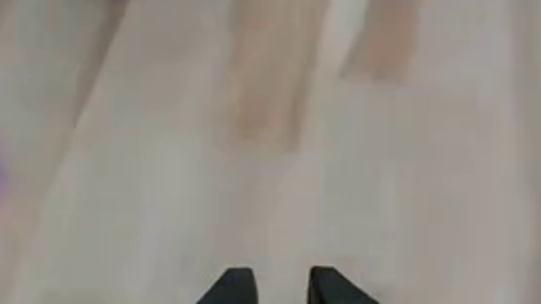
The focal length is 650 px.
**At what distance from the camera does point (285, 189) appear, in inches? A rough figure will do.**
Roughly 10 inches.

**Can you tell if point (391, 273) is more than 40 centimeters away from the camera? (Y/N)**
N

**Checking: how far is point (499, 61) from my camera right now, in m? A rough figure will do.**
Somewhere near 0.31 meters.

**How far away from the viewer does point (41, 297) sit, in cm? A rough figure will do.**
Depth: 21 centimeters.

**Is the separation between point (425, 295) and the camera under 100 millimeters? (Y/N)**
N

